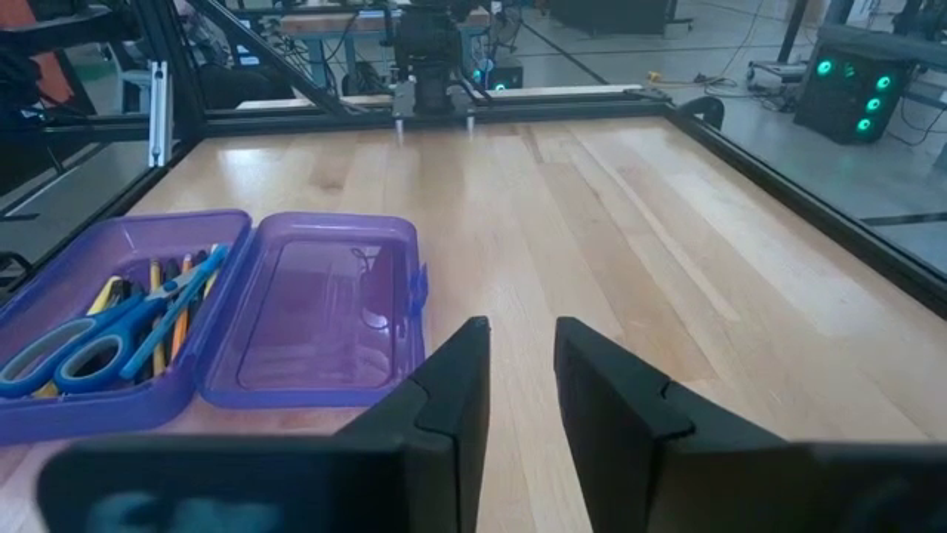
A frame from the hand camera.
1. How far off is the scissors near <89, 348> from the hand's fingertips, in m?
0.318 m from the fingertips.
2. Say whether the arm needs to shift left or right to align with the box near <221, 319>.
Left, that's it.
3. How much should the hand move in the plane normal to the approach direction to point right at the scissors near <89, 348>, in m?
It's 0.252 m left and 0.099 m down in the gripper's frame.
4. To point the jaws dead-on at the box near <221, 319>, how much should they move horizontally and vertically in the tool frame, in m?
The sideways and vertical offset from the gripper's axis to the box near <221, 319> is 0.185 m left and 0.096 m down.
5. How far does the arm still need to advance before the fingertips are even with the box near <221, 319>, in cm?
Around 20.2 cm forward.
